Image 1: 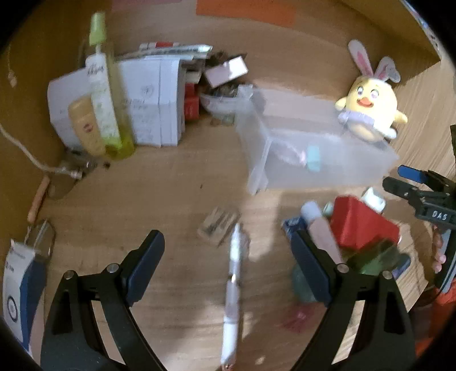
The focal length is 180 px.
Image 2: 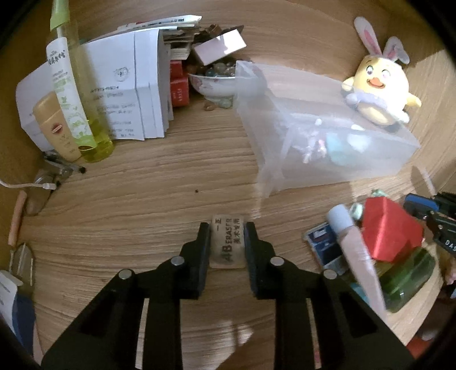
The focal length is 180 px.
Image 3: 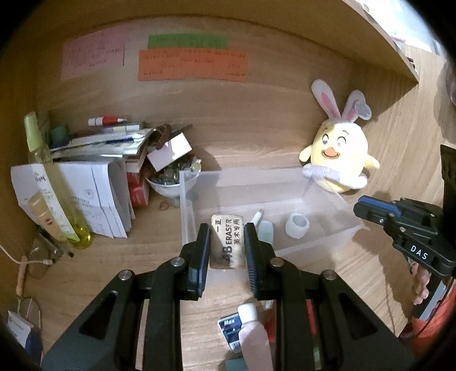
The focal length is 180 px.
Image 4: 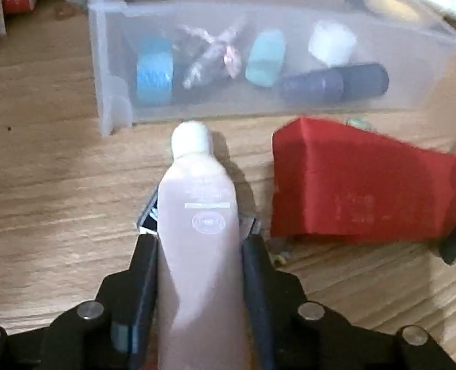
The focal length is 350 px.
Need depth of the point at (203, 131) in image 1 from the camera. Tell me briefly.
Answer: Depth: 29.1 centimetres.
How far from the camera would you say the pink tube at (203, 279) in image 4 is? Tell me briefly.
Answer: Somewhere near 10.8 centimetres.
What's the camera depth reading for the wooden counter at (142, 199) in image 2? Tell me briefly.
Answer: That's 14.6 centimetres.
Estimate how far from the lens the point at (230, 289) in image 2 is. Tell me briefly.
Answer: The point at (230, 289) in image 2 sits about 10.5 centimetres away.
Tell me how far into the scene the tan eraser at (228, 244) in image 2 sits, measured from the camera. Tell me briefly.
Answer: 11.4 centimetres, roughly.
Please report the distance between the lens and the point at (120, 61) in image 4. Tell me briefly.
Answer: 14.9 centimetres.
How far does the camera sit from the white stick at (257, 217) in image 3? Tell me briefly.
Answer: 29.0 centimetres from the camera.
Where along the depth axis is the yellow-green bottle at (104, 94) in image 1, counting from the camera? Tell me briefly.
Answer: 15.4 centimetres or so.
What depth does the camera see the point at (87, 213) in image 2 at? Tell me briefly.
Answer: It's roughly 13.0 centimetres from the lens.
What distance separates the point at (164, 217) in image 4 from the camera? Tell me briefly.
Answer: The depth is 12.8 centimetres.
